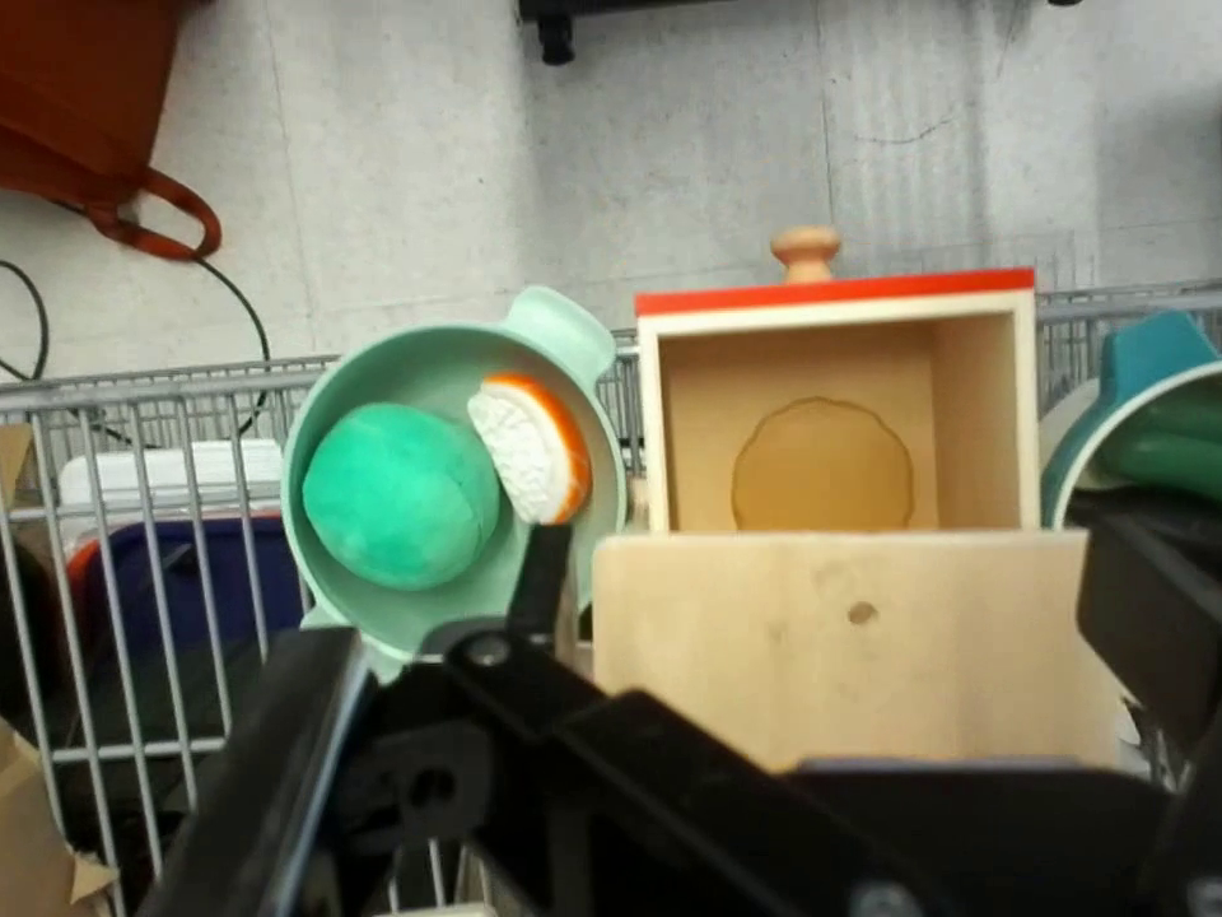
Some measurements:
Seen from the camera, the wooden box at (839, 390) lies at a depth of 34 cm.
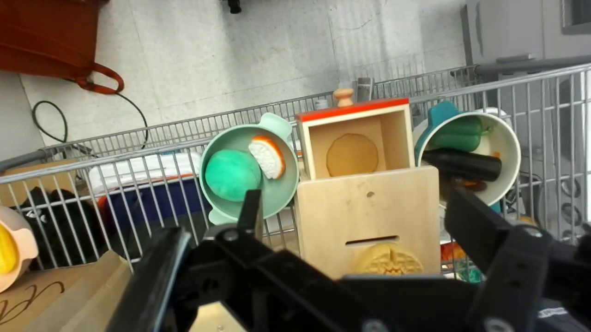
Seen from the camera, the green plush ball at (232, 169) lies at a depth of 39 cm.
